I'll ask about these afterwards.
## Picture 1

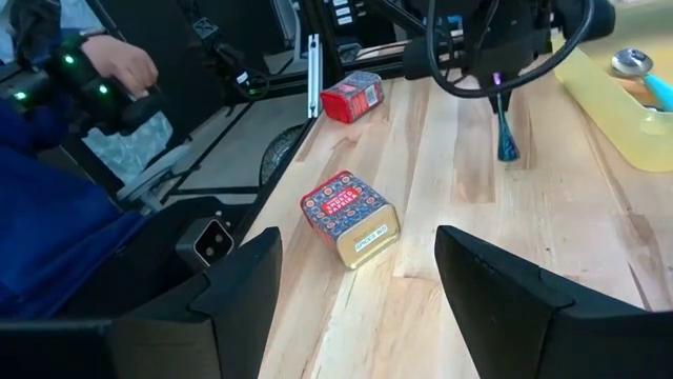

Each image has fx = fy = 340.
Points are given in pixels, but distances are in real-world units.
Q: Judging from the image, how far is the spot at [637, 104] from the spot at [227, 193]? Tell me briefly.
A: About 206.0 cm.
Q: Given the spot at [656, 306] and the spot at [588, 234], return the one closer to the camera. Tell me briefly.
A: The spot at [656, 306], by the look of it.
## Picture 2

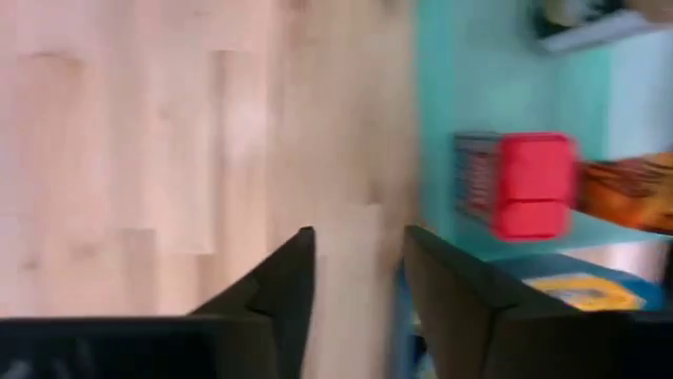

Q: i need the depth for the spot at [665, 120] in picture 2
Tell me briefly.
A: 29.4 cm, roughly.
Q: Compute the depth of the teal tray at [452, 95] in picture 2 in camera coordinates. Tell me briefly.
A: Around 27.2 cm.
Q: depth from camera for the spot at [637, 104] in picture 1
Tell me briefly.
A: Its depth is about 28.3 cm.
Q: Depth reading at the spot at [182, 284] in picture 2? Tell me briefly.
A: Around 27.4 cm.
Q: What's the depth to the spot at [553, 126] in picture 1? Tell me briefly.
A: Maybe 39.2 cm.
